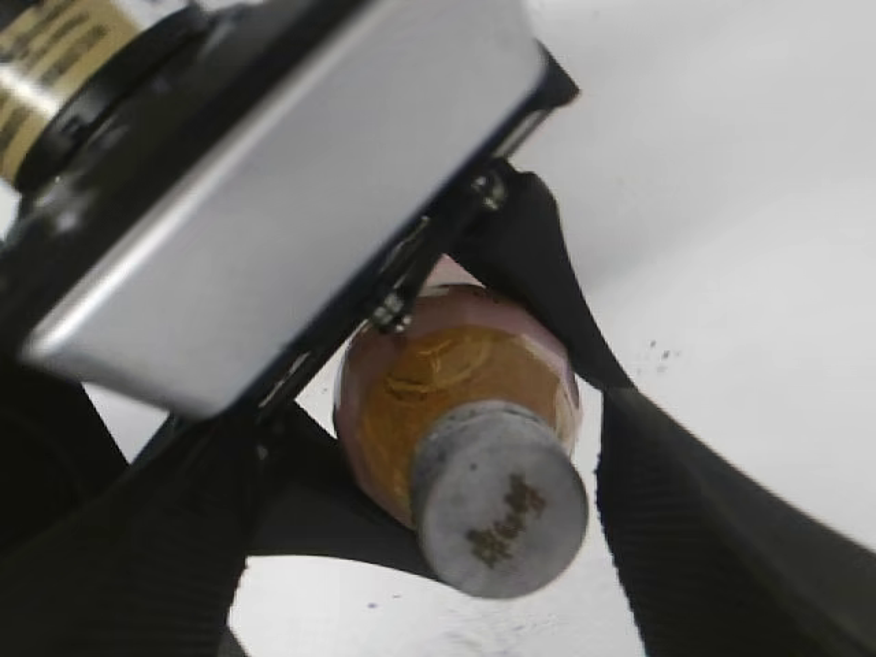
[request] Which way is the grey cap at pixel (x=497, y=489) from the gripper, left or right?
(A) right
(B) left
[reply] A
